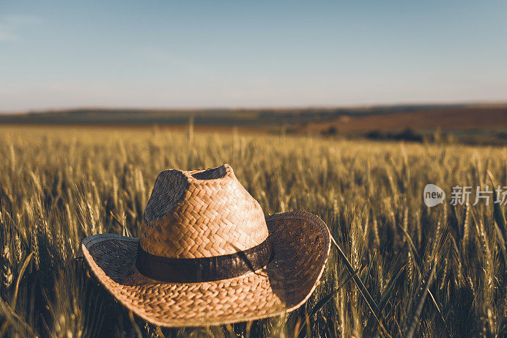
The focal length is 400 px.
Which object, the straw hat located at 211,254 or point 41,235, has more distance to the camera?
point 41,235

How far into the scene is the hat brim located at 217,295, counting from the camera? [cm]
53.5 cm

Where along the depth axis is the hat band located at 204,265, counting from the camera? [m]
0.547 m

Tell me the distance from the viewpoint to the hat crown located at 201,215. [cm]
55.2 cm

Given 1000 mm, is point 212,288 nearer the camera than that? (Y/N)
Y

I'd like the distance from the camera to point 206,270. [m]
0.548 m

